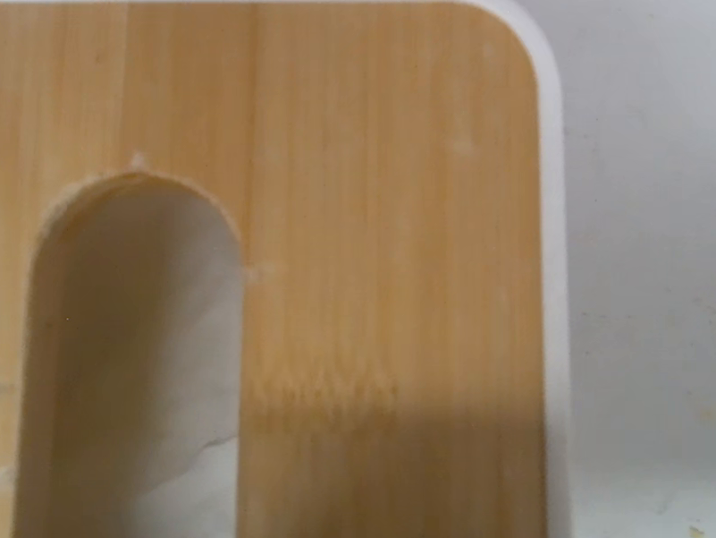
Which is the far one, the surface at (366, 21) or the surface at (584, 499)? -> surface at (584, 499)
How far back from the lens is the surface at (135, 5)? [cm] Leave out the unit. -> 9.6
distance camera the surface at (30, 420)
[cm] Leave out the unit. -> 9.0
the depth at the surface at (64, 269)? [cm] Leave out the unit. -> 9.7
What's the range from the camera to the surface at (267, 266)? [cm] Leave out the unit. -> 8.6
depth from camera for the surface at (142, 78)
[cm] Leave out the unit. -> 9.3
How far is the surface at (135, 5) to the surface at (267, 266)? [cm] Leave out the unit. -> 4.5
